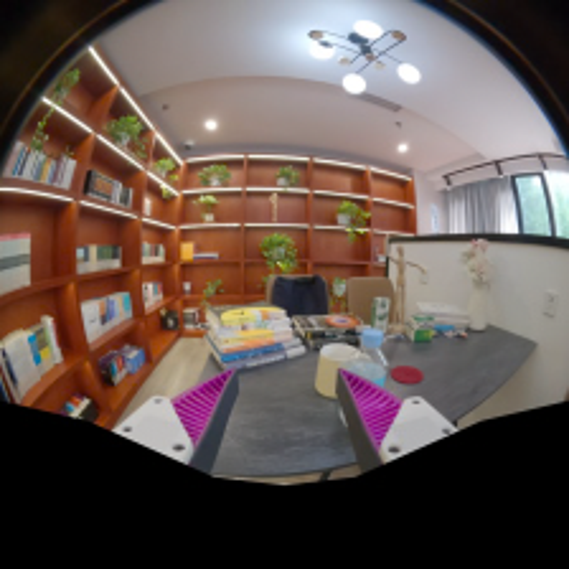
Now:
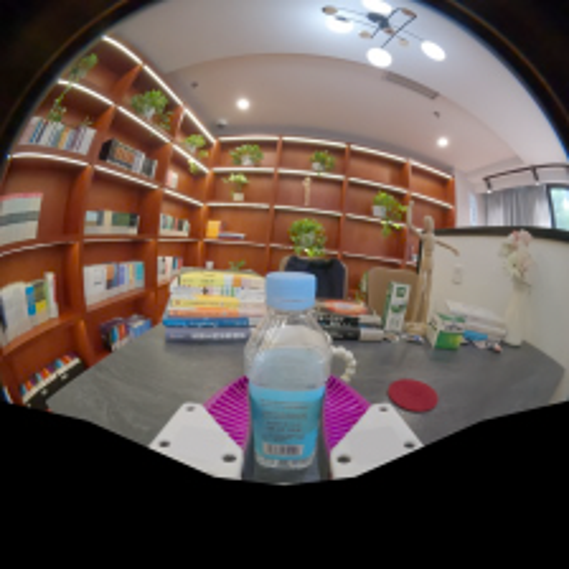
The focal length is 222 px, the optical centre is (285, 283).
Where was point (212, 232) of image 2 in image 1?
[186, 254]
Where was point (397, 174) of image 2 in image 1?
[358, 181]
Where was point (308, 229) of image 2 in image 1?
[279, 244]
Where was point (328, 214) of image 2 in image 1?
[296, 227]
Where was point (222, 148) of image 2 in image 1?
[189, 169]
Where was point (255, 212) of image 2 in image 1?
[226, 231]
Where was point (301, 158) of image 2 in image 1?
[266, 175]
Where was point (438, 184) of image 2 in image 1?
[397, 186]
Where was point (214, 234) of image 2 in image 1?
[189, 257]
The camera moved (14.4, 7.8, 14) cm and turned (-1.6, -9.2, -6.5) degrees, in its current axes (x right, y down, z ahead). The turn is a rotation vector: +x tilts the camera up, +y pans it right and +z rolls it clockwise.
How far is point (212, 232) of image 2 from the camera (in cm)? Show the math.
In image 1: (186, 254)
Lens distortion: too large to triangulate
Depth by eye ≈ 254.6 cm
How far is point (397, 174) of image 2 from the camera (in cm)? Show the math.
In image 1: (358, 181)
Lens distortion: too large to triangulate
Depth by eye ≈ 238.1 cm
